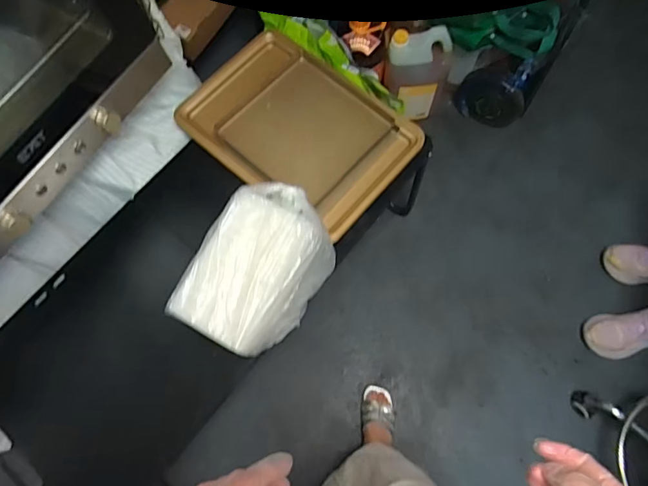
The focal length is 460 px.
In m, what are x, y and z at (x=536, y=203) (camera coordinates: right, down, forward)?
(0.712, -0.133, 1.547)

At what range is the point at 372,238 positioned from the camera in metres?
1.44

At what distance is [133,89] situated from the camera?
0.89 metres

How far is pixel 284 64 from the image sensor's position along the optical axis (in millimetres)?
1092

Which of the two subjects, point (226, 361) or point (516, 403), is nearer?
point (226, 361)

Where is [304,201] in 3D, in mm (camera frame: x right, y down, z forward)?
(-37, -79, 880)

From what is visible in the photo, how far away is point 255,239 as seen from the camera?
0.83 metres

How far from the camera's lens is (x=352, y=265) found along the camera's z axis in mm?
1450

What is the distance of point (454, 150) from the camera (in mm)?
1561

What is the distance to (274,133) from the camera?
1.03 metres

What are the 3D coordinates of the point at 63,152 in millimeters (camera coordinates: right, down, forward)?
(-462, -161, 818)

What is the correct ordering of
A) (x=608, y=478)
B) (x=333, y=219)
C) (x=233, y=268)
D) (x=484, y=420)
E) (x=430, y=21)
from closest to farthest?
(x=608, y=478) → (x=233, y=268) → (x=333, y=219) → (x=484, y=420) → (x=430, y=21)

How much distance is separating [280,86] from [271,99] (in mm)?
40

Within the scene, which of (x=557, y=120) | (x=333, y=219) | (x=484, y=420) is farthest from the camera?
(x=557, y=120)

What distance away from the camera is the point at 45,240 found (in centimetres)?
99.4

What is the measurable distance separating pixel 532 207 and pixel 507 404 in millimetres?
654

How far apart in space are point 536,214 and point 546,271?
0.20 metres

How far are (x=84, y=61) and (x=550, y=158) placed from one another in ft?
4.66

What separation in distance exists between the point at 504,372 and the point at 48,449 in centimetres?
113.2

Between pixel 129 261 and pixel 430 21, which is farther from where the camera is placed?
pixel 430 21

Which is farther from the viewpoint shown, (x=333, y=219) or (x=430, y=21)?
(x=430, y=21)

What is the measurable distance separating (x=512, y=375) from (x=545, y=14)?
1.01m

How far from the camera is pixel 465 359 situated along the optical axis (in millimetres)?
1330
